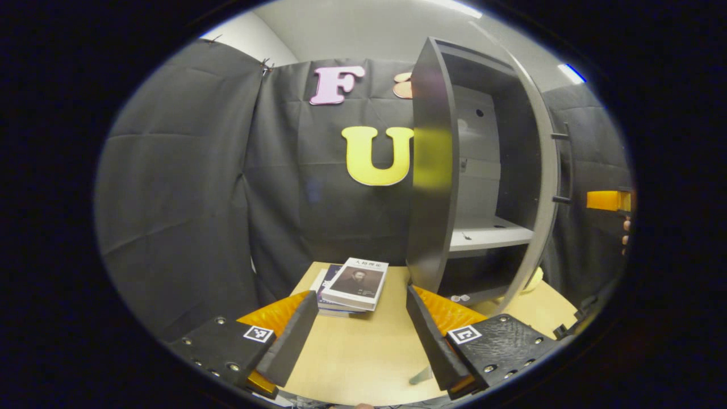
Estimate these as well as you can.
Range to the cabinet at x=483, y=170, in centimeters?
In camera coordinates, the cabinet at x=483, y=170 has a depth of 60.1 cm.
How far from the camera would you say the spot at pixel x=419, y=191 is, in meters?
From the lens, the spot at pixel x=419, y=191 is about 0.569 m away.
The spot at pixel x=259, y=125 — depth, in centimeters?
The estimated depth of the spot at pixel x=259, y=125 from the camera is 74.8 cm.
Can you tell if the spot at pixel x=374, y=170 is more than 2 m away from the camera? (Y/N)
N
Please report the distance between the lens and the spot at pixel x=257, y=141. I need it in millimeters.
Seen from the camera, the spot at pixel x=257, y=141 lies at a depth of 759 mm.
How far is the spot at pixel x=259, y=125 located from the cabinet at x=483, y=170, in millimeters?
Going straight from the spot at pixel x=259, y=125 to the cabinet at x=483, y=170 covers 1086 mm.
